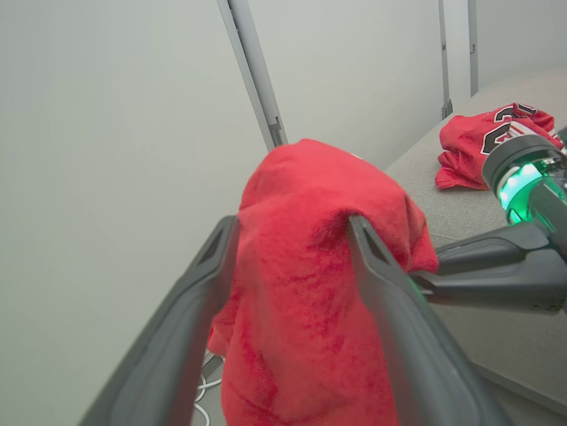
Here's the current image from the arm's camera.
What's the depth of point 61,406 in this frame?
53.0 centimetres.
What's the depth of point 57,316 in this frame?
50.5 centimetres.
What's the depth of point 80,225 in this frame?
50.5 centimetres.
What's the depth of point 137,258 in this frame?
57.7 centimetres.
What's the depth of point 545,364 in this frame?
34.9 centimetres.
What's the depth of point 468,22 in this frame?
122.8 centimetres.
